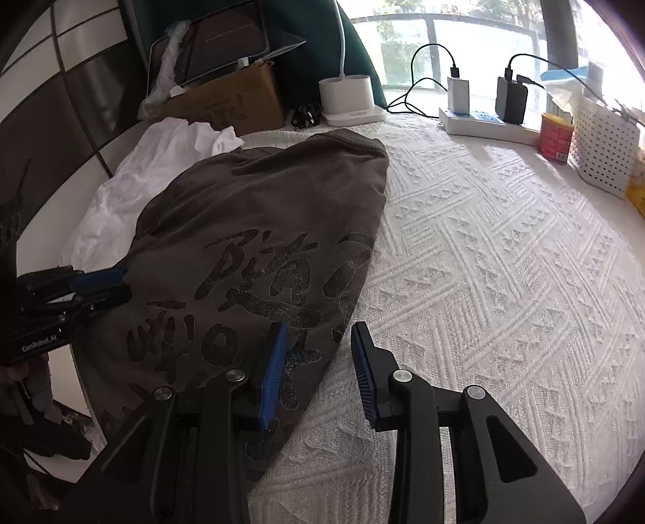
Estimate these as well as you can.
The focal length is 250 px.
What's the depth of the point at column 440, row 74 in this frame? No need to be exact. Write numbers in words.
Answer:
One hundred twenty-four centimetres.
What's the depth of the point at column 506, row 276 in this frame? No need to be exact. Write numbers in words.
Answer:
Thirteen centimetres.
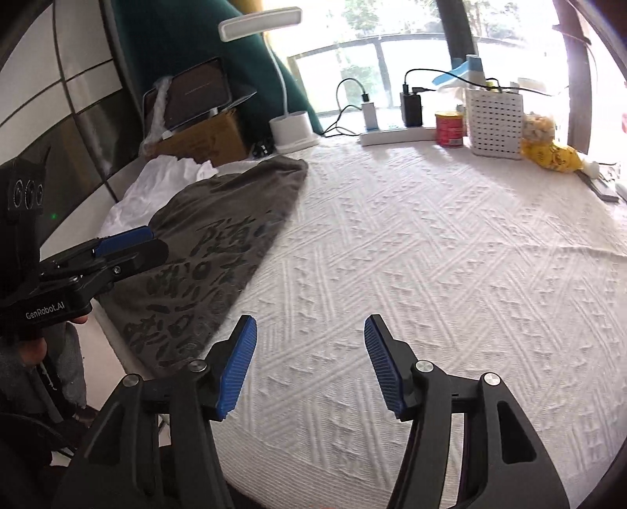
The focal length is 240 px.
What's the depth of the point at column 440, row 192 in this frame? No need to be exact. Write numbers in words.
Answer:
Twenty-six centimetres.
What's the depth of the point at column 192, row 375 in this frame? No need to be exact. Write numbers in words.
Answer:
Seven centimetres.
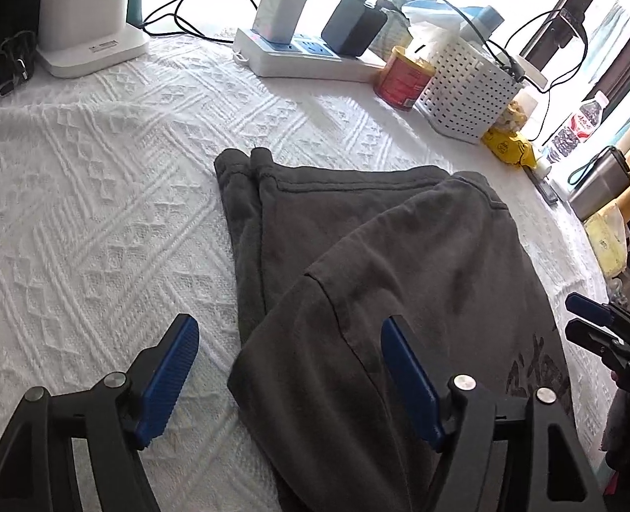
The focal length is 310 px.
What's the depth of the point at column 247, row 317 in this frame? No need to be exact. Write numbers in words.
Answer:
Thirteen centimetres.
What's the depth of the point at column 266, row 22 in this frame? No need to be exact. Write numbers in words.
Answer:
Twenty-two centimetres.
